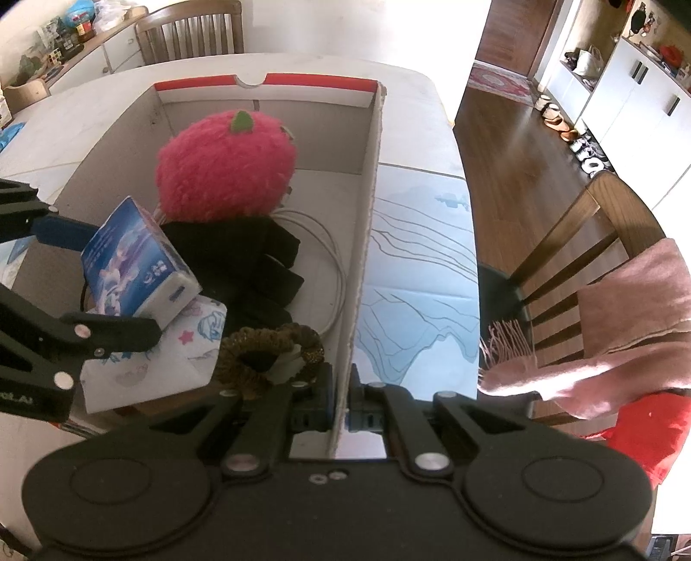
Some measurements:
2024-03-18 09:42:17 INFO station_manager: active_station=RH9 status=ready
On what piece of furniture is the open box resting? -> A table
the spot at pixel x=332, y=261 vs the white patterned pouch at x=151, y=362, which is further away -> spot at pixel x=332, y=261
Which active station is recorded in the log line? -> RH9
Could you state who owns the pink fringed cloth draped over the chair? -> The owner of the cloth cannot be determined from the photo.
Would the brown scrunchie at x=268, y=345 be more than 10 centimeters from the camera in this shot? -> Yes
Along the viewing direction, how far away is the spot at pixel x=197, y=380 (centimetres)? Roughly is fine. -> 13
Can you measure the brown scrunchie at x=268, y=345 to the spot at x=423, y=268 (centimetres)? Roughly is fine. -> 17
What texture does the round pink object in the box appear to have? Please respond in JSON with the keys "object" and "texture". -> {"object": "round pink object", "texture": "fluffy"}
